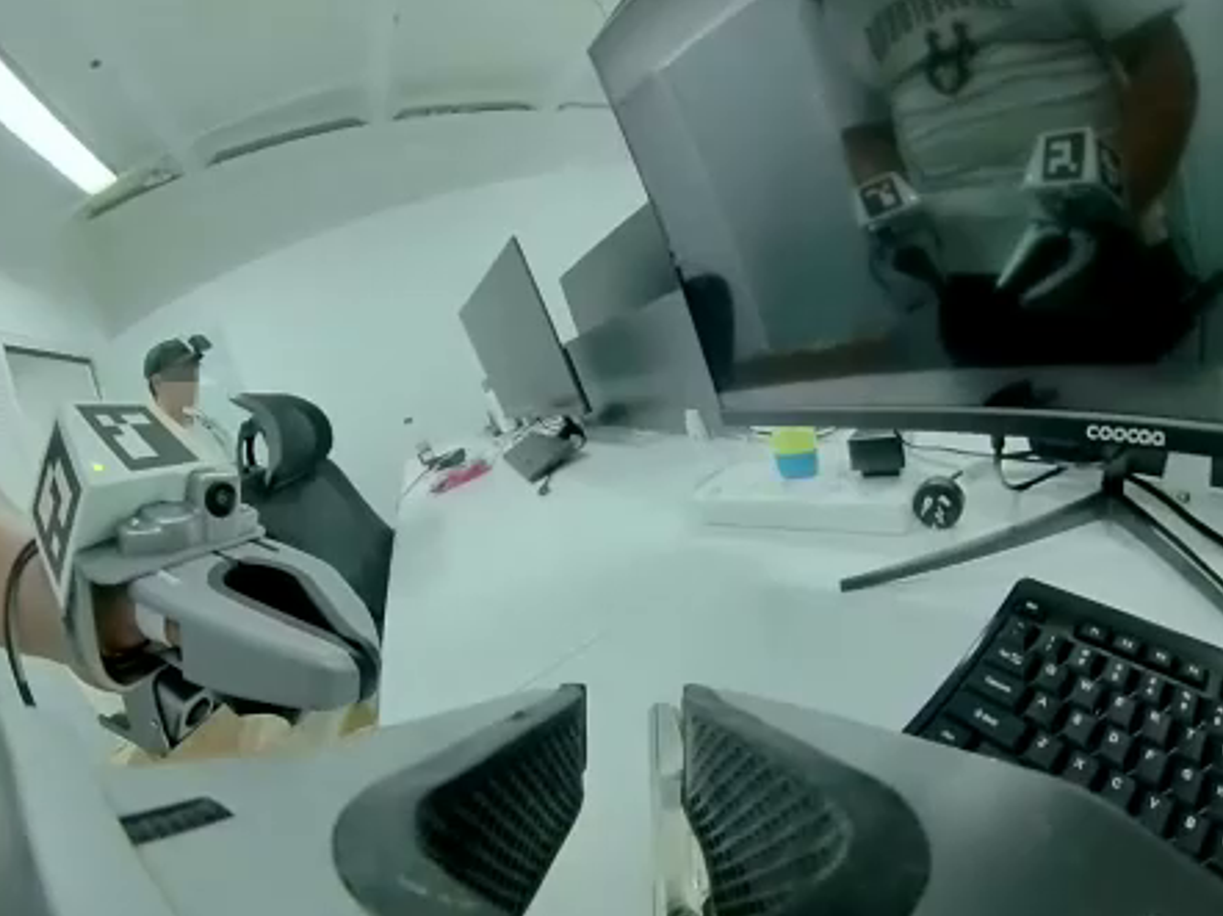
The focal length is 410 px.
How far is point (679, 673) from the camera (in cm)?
27.0
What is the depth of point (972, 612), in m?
0.214
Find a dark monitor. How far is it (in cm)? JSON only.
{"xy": [529, 374], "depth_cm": 96.1}
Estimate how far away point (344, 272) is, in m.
2.411
